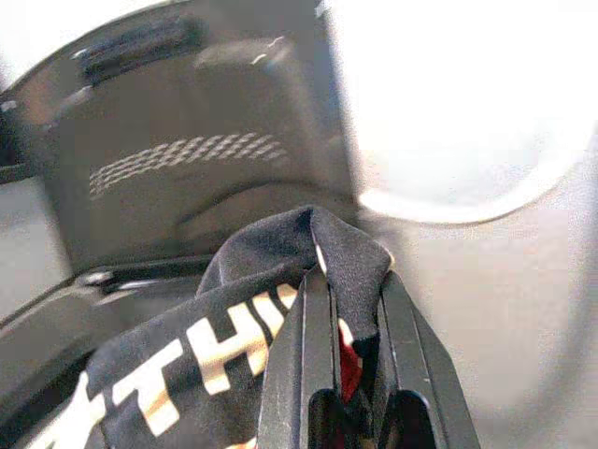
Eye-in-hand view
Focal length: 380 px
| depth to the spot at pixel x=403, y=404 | 69 millimetres |
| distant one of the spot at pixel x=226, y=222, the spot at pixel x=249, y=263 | the spot at pixel x=226, y=222 |
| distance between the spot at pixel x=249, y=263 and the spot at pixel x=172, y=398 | 42 millimetres |
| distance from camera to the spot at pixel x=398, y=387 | 69 millimetres |
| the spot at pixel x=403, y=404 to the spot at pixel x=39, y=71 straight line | 555 millimetres |
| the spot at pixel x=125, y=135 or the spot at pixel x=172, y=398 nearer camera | the spot at pixel x=172, y=398 |
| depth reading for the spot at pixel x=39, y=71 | 458 millimetres |
